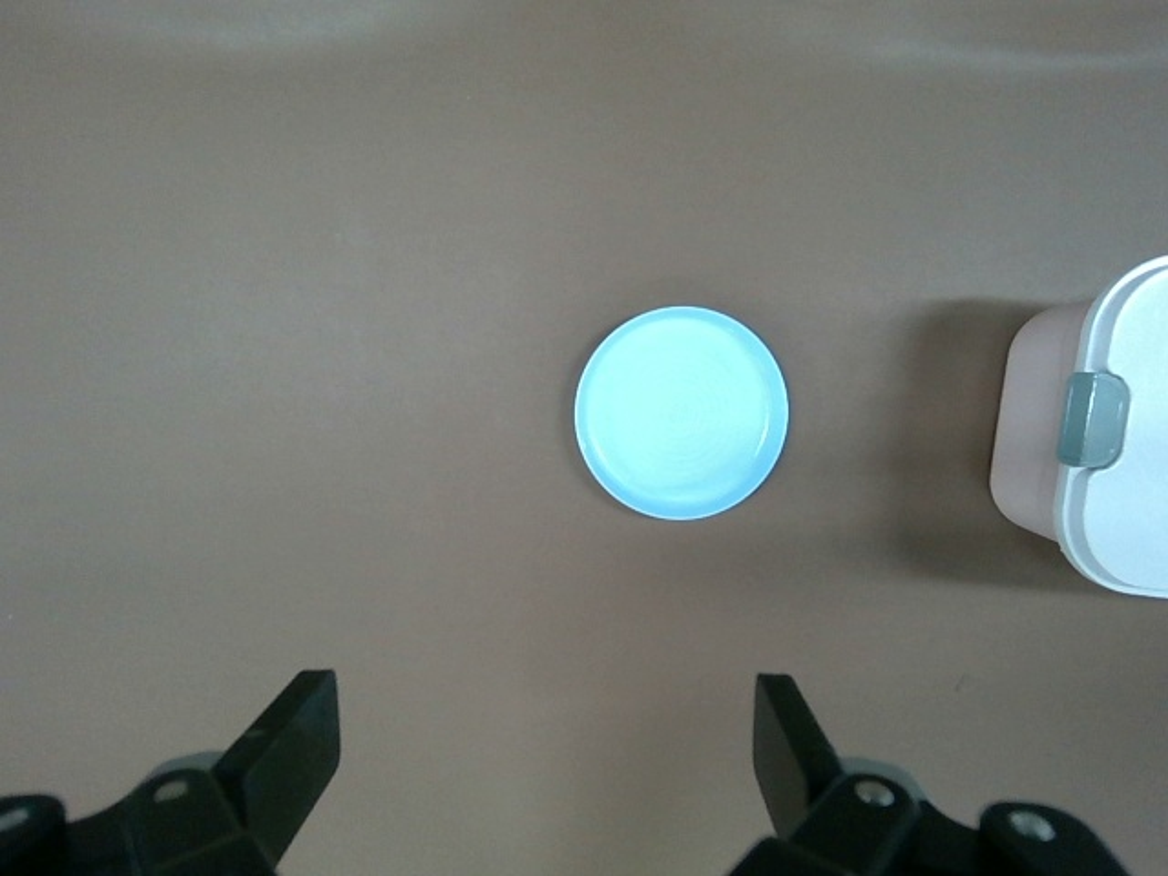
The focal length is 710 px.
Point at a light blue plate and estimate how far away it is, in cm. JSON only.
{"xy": [683, 409], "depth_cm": 63.0}
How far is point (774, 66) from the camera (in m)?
0.611
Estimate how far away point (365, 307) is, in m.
0.625
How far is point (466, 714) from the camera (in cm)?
65.8
